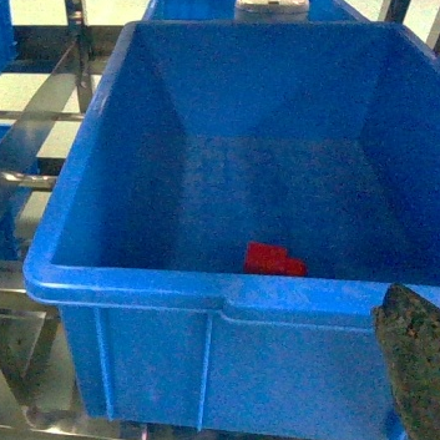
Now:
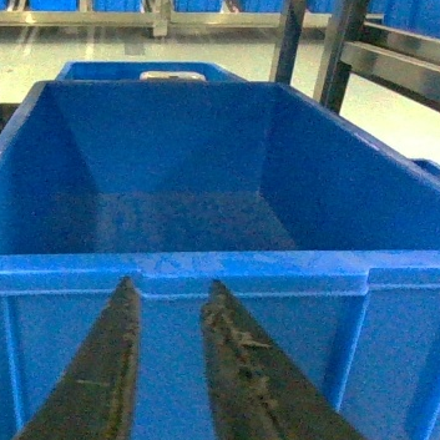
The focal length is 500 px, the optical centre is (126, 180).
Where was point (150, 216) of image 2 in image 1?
[238, 165]
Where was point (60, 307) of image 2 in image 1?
[146, 315]
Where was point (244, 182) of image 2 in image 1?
[343, 130]
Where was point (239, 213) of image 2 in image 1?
[334, 166]
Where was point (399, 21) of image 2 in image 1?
out of view
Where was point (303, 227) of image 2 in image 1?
[402, 193]
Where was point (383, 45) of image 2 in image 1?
out of view
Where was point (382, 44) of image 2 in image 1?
out of view
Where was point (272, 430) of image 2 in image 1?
on the gripper
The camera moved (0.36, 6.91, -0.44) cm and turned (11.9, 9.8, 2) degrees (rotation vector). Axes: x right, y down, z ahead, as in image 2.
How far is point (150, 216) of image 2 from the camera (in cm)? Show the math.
Match in image 1: (238, 165)
Lens distortion: small
Corrected for the turn = (238, 165) rotated by (-11.9, -9.8, -2) degrees = (153, 267)
Parallax in y = 267 - 216 = 51 px
Pixels from centre = 267 - 180 = 87 px
Depth = (focal length * move down - pixels from centre * move ahead) / parallax = (500 * 6.91 - 87 * (-0.44)) / 51 = (3455 - (-38.28)) / 51 = 3493.28 / 51 = 68.5 cm
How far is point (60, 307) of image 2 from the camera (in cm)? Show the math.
Match in image 1: (146, 315)
Lens distortion: small
Corrected for the turn = (146, 315) rotated by (-11.9, -9.8, -2) degrees = (65, 437)
Parallax in y = 437 - 307 = 130 px
Pixels from centre = 437 - 180 = 257 px
Depth = (focal length * move down - pixels from centre * move ahead) / parallax = (500 * 6.91 - 257 * (-0.44)) / 130 = (3455 - (-113.08)) / 130 = 3568.08 / 130 = 27.4 cm
